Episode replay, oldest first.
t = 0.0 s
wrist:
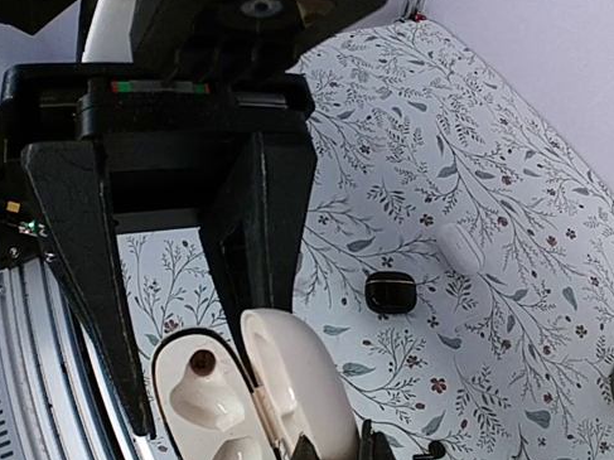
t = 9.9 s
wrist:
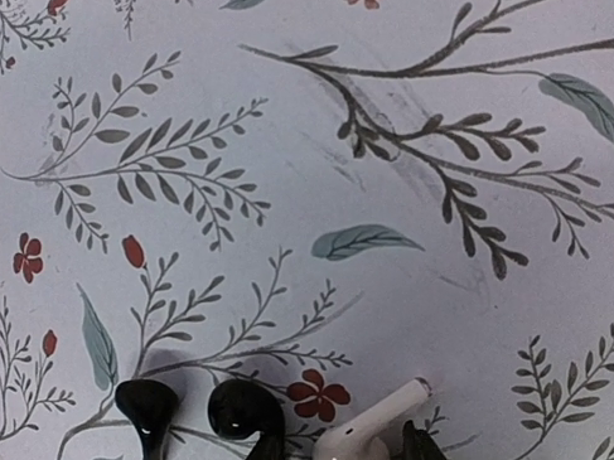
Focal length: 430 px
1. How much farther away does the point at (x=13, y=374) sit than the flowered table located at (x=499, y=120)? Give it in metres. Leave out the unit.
0.038
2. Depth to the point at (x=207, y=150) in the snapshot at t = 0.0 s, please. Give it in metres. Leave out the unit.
0.126
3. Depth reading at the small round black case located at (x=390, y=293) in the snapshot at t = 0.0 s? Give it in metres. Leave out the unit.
0.423
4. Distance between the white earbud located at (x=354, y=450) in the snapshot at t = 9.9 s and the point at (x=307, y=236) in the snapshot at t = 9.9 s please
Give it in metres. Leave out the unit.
0.051
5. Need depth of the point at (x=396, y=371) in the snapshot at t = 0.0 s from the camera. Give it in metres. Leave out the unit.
0.401
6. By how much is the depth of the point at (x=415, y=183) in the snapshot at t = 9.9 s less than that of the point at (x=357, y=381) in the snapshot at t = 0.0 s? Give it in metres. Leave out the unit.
0.299
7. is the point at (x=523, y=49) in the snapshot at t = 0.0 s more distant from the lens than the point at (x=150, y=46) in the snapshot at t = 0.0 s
yes
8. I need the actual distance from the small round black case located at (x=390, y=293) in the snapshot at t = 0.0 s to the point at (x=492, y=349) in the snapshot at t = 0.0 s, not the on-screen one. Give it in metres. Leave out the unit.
0.130
